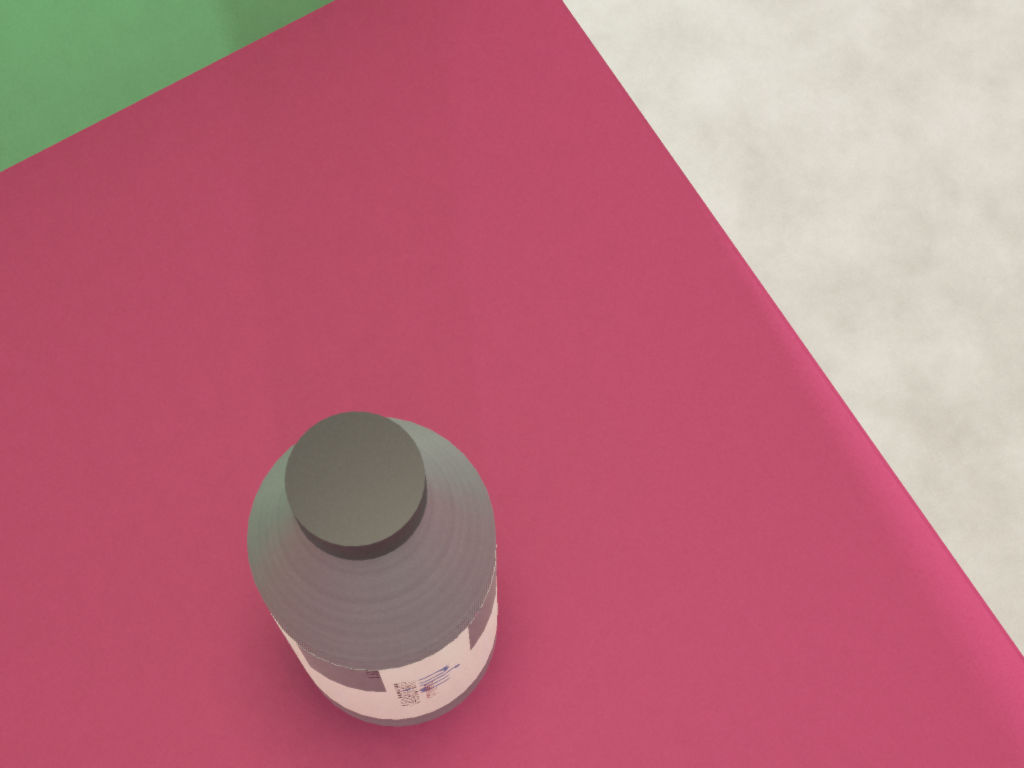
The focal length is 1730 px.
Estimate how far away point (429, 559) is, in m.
0.39
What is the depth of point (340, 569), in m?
0.39
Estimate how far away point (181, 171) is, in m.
0.57
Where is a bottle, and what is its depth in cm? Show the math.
Position in the image: (379, 566)
Edges: (251, 569), (496, 569)
Size in pixels = 496 - 251 = 245 px
Real size: about 5.8 cm
Distance = focal length * real size / size in pixels = 1730 * 5.8 / 245 = 41.0 cm
